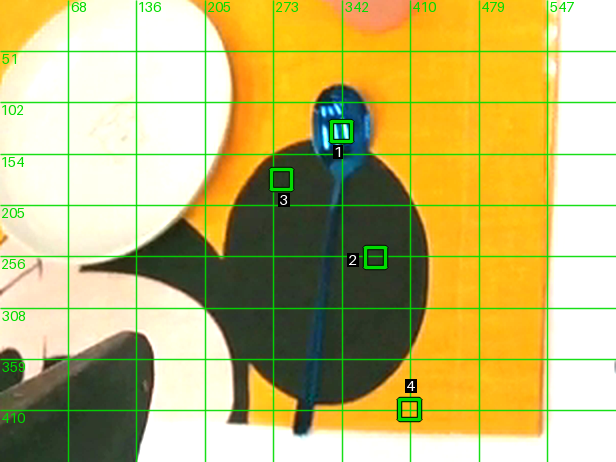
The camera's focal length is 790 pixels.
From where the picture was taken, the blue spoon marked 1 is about 46.3 cm away.
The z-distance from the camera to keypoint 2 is 45.6 cm.
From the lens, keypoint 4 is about 42.3 cm away.
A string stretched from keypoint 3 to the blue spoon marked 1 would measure 5.7 cm.
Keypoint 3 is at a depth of 49.8 cm.
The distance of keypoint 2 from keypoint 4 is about 9.0 cm.
